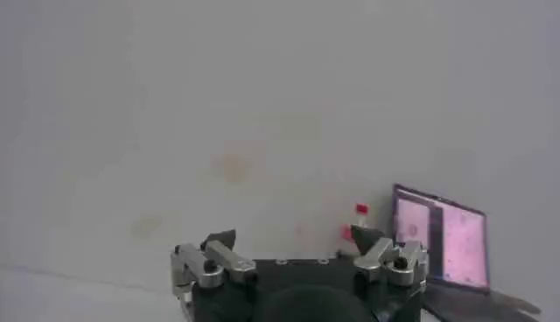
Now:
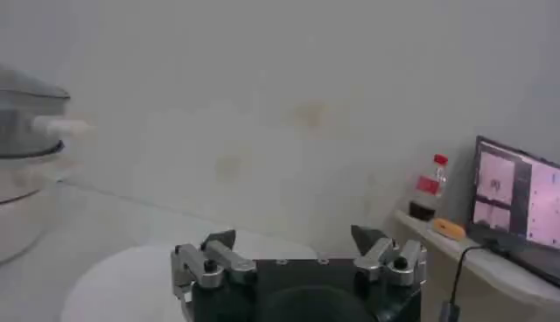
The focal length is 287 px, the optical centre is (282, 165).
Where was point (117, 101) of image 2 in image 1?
[13, 161]
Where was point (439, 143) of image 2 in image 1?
[358, 192]
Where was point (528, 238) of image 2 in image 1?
[446, 279]
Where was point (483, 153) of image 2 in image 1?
[400, 200]
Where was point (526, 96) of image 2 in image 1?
[432, 146]
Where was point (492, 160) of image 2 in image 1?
[408, 206]
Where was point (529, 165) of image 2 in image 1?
[441, 209]
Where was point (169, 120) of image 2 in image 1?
[76, 179]
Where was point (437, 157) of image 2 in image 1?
[358, 206]
